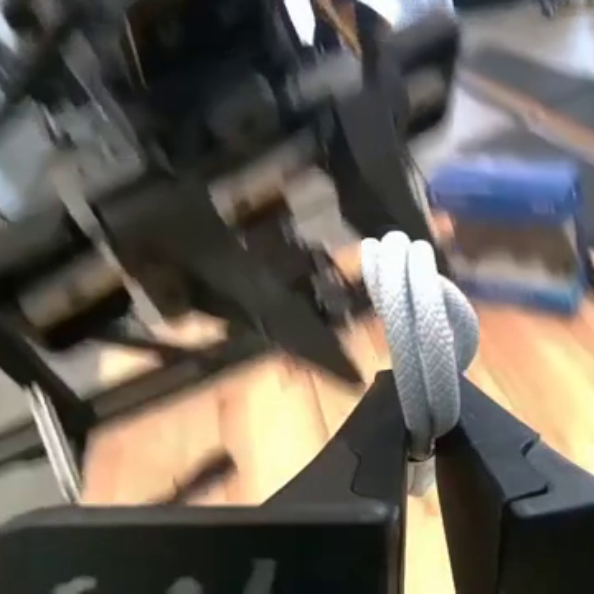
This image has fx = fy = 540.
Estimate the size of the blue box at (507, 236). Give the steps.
Actual size ≈ 18.8 cm
Opposite edges: (507, 157), (507, 301)
Size in pixels = 301 - 157 = 144 px
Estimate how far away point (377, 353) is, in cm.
73.7
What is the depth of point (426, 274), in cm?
8.5
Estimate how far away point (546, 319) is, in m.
0.695
